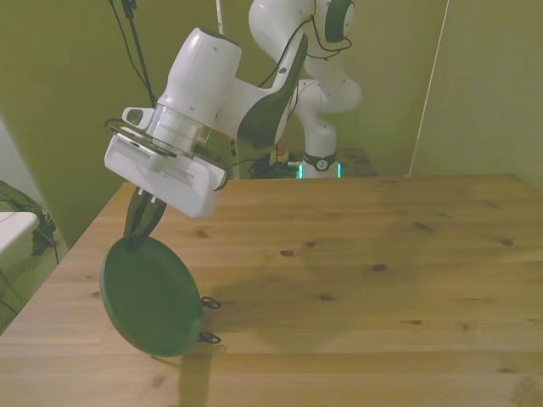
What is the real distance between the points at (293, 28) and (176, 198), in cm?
37.8
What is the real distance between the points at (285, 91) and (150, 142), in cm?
23.3
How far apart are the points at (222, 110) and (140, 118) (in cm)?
12.4
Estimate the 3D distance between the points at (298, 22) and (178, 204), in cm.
40.6
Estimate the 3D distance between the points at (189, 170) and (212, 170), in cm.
3.4
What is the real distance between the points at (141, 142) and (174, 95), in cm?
9.3
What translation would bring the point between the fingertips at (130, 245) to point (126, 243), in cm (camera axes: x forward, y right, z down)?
-1.2, 0.0, -0.4
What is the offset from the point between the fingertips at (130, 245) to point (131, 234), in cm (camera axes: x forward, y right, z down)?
-1.4, 0.7, -1.8
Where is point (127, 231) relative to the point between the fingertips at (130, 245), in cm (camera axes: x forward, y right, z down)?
-1.1, 0.1, -2.3
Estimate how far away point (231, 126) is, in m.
0.533
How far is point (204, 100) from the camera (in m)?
0.454
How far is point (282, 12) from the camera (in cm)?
59.6
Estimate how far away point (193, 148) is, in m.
0.468
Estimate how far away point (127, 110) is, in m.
0.486
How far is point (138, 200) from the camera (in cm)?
49.7
